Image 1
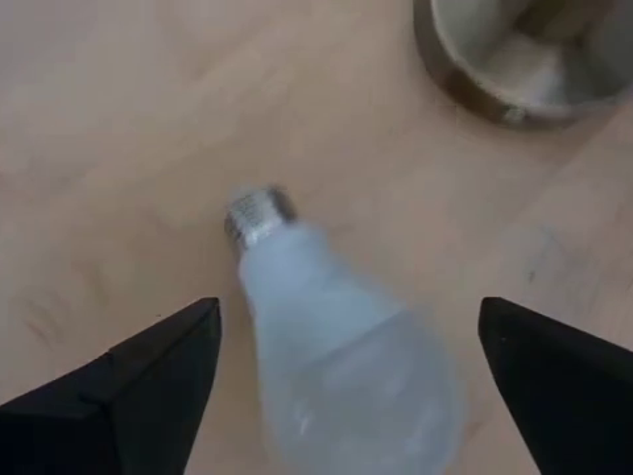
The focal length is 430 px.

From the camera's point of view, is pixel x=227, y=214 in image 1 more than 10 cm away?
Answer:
yes
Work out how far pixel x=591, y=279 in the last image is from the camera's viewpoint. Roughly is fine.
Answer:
~17 cm
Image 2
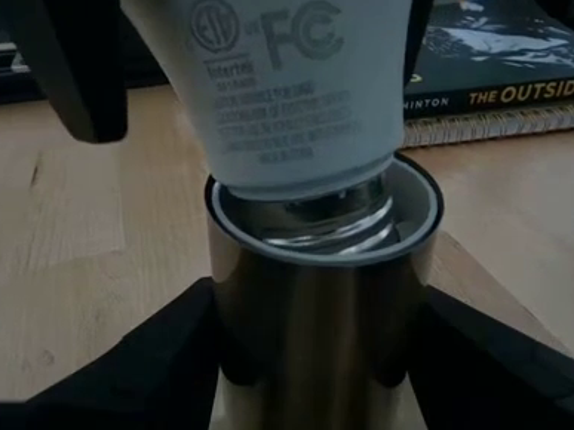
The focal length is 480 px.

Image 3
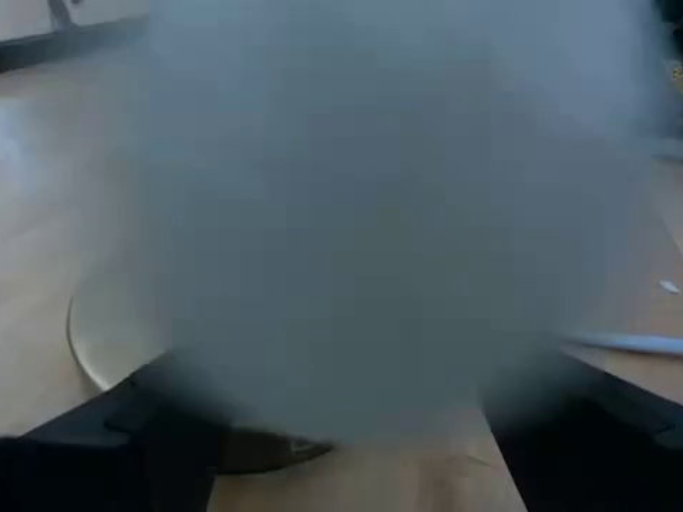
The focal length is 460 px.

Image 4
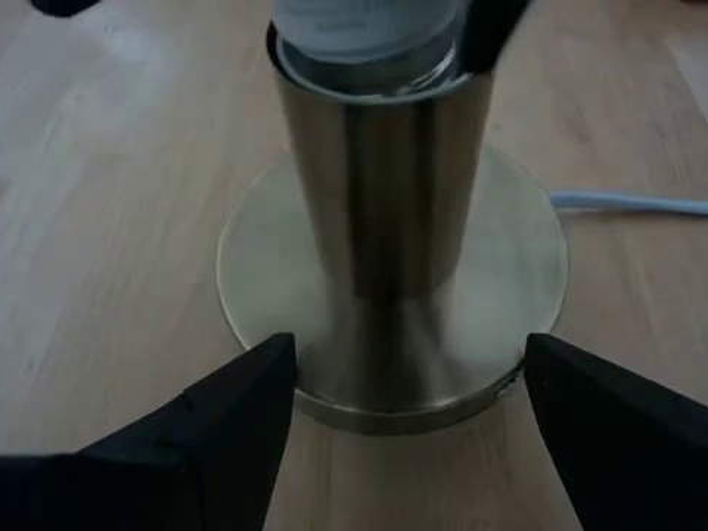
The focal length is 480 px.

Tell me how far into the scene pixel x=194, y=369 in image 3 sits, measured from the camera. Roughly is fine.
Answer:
~7 cm
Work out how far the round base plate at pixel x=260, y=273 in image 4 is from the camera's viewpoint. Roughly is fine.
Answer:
~15 cm
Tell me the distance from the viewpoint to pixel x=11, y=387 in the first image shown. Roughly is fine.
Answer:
~14 cm
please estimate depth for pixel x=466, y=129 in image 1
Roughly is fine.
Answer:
~18 cm
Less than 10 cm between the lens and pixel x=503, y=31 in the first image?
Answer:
no
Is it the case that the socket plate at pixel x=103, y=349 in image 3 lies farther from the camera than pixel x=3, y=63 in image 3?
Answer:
no
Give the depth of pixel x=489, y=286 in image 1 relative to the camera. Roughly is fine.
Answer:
~17 cm
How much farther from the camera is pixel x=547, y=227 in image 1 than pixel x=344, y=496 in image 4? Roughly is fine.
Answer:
6 cm
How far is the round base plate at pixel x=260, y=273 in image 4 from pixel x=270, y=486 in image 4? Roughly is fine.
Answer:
~7 cm
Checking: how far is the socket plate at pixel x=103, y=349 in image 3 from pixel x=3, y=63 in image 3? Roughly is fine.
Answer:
~36 cm
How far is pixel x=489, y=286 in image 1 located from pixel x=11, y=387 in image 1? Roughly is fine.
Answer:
~17 cm
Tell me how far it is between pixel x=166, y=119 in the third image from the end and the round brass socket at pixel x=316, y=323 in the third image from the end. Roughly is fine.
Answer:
~26 cm
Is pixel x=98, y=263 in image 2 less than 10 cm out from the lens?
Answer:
no
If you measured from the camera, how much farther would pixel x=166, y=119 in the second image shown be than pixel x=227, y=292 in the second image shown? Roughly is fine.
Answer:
~23 cm
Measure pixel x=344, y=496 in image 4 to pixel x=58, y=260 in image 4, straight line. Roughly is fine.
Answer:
~12 cm
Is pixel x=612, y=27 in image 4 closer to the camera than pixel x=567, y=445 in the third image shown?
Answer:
no
